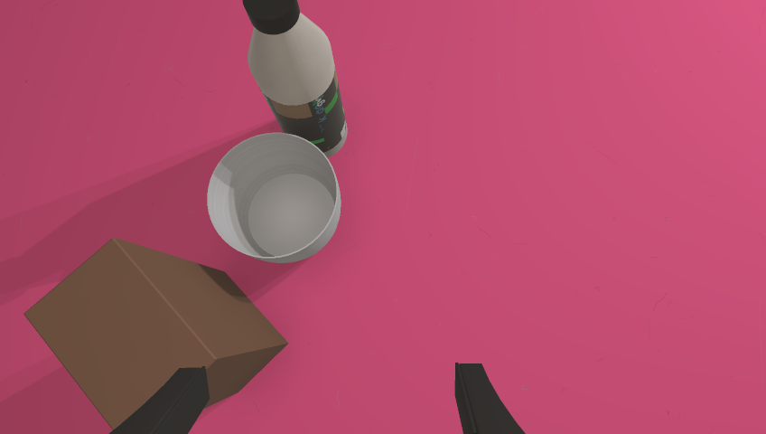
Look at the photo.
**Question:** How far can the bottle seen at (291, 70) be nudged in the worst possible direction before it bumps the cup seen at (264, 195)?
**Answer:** 0.8 centimeters

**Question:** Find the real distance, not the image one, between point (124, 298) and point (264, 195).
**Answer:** 19.2 centimeters

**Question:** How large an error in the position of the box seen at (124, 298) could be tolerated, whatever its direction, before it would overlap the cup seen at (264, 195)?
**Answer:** 2.8 centimeters

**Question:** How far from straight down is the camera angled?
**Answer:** 13 degrees

